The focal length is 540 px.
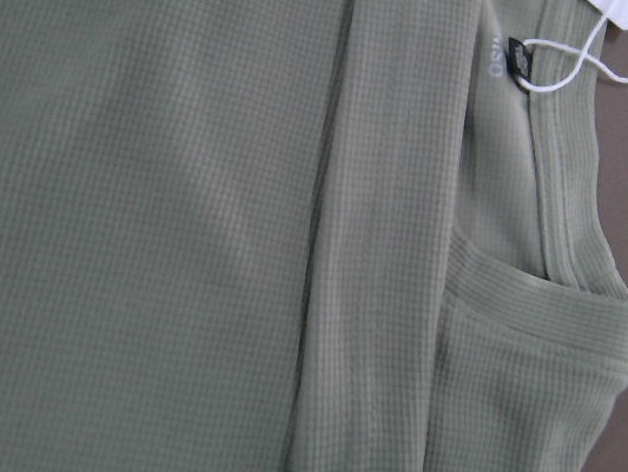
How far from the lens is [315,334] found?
6.57 inches

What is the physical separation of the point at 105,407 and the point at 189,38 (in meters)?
0.112

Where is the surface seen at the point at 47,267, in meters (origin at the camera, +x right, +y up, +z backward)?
(-0.076, -0.009, -0.156)

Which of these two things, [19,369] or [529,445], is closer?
[19,369]

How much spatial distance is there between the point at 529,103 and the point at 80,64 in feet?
0.481

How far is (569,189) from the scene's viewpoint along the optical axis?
0.611 feet

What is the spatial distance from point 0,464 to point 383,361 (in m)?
0.111

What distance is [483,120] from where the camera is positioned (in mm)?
183

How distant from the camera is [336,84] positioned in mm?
176

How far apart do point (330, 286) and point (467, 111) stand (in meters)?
0.075

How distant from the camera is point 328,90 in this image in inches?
6.90

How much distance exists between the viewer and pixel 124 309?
0.158 metres

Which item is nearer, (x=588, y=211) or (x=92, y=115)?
(x=92, y=115)

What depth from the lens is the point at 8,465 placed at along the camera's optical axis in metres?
0.150

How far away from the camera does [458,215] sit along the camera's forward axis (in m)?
0.180

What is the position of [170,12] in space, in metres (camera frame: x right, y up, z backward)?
(-0.044, 0.069, -0.167)

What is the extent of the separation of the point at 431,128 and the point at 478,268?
49 mm

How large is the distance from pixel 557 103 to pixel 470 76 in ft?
0.112

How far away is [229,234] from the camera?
165 millimetres

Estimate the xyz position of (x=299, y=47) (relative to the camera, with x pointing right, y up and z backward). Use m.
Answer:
(-0.005, 0.061, -0.175)
